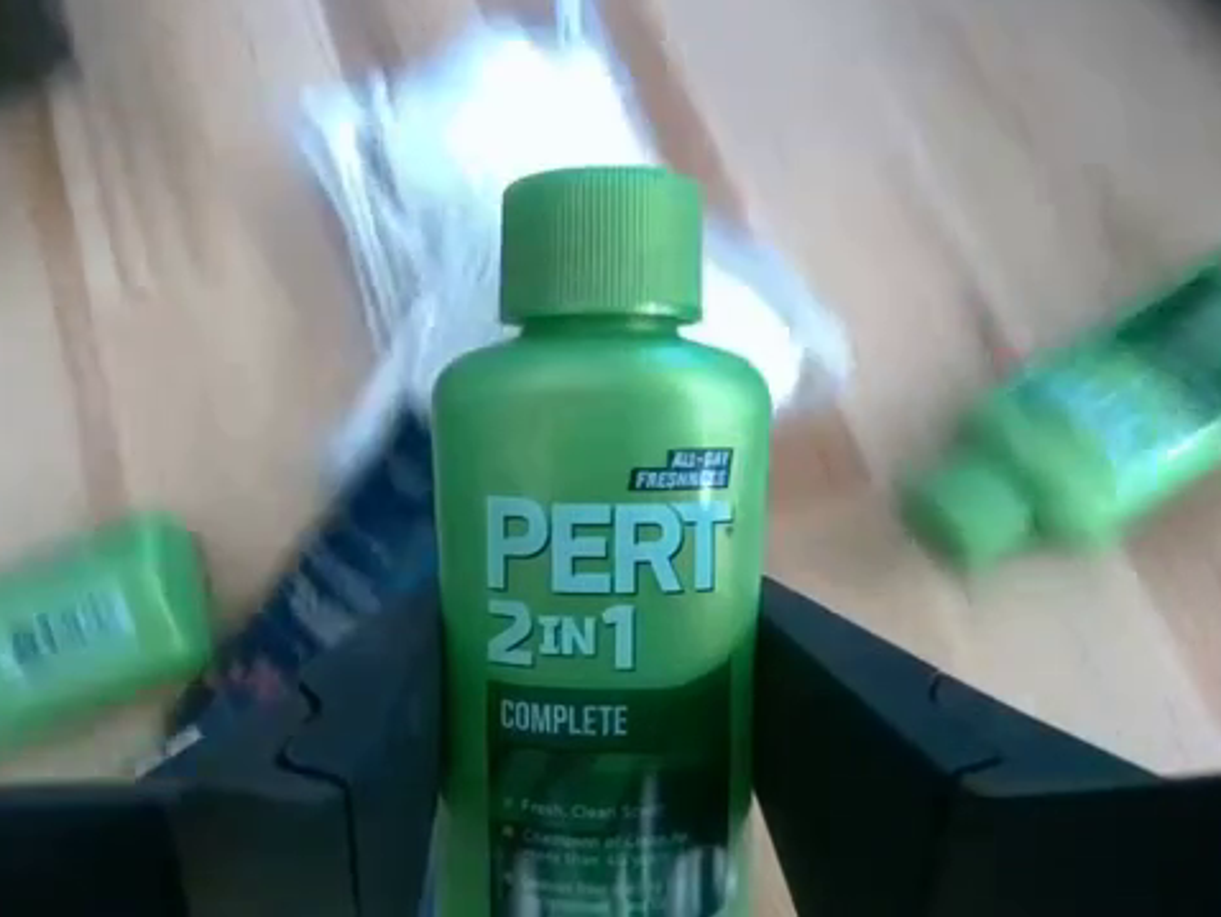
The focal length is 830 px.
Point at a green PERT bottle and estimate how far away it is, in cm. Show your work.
Pixel: (601, 420)
Opposite edges: (440, 544), (762, 544)
Size in the image = 762 - 440 = 322 px
Physical size ≈ 3.4 cm
Distance from the camera = focal length × physical size / size in the image = 830 × 3.4 / 322 = 8.8 cm
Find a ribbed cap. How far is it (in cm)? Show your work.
Pixel: (601, 220)
Opposite edges: (501, 245), (701, 245)
Size in the image = 701 - 501 = 200 px
Physical size ≈ 2.1 cm
Distance from the camera = focal length × physical size / size in the image = 830 × 2.1 / 200 = 8.7 cm
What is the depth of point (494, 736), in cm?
8.5
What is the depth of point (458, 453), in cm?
8.7
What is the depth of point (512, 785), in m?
0.084
